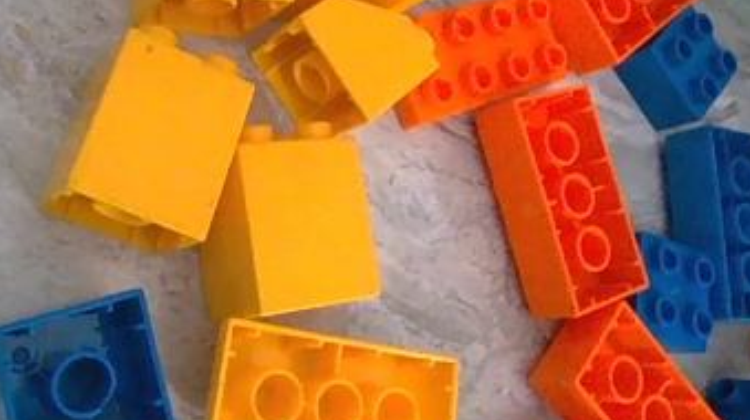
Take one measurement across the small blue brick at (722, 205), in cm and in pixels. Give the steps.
Physical size: about 6.4 cm
Edge pixels: (712, 127), (738, 320)
Apparent size = sqrt((738 - 712)^2 + (320 - 127)^2) = 195 px
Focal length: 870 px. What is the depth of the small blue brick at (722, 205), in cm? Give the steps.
Depth = focal length * physical size / apparent size = 870 * 6.4 / 195 = 28.6 cm
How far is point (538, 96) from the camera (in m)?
0.254
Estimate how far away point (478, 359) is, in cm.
25.0
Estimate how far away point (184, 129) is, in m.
0.189
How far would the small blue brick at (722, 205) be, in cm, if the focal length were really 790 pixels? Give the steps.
Depth = focal length * physical size / apparent size = 790 * 6.4 / 195 = 25.9 cm
